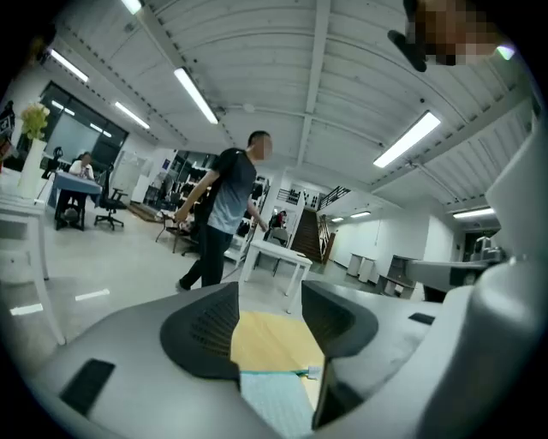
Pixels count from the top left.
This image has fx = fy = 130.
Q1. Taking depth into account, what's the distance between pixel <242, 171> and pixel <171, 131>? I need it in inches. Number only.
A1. 151.4

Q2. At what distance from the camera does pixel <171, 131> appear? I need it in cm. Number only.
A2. 269.5

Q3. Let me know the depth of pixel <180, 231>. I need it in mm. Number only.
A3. 2159

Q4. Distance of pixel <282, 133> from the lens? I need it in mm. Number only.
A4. 2315

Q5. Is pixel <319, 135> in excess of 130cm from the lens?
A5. Yep.

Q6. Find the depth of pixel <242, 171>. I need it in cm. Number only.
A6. 91.4

